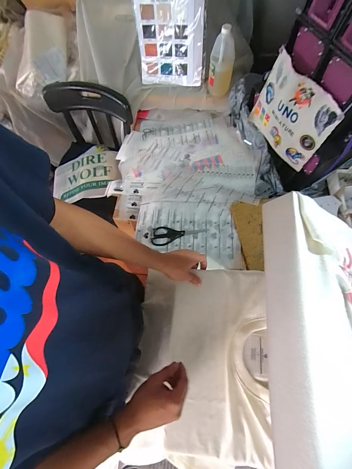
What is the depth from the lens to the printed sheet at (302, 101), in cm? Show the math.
Opposite edges: (282, 47), (298, 171)
Physical span parallel to the image plane ~ 40.5 cm
Apparent span = sqrt((298 - 282)**2 + (171 - 47)**2) = 125 px
Focal length ~ 230 px
Distance from the camera = focal length * physical span / apparent span = 230 * 40.5 / 125 = 74.5 cm
